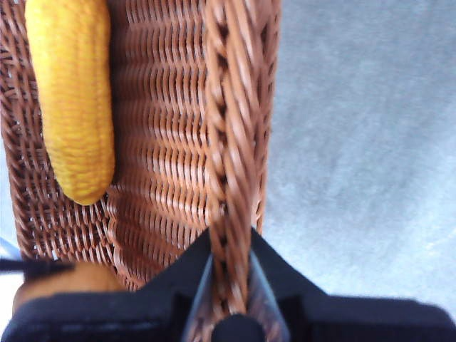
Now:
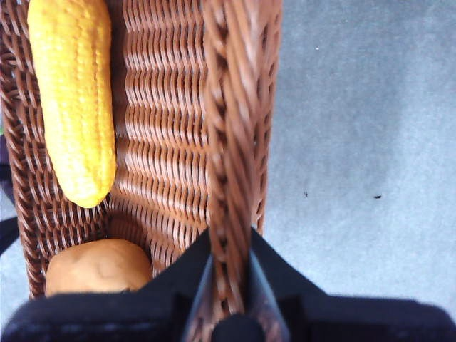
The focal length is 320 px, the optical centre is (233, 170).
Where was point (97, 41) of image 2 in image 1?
moved
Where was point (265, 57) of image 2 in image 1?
moved
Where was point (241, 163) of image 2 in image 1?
moved
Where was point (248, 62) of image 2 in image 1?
moved
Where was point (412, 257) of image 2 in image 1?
out of view
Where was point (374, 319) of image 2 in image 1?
on the gripper
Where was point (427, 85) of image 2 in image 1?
out of view
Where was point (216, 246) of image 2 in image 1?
on the gripper
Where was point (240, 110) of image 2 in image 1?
moved
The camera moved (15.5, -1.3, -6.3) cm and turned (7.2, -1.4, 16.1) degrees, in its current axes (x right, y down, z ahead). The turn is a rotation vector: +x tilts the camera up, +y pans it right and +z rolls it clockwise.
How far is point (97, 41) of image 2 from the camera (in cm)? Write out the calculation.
In image 1: it moved, so can't triangulate
Depth by eye ≈ 18.1 cm
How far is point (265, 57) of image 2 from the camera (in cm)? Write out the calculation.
In image 1: it moved, so can't triangulate
Depth by eye ≈ 9.7 cm
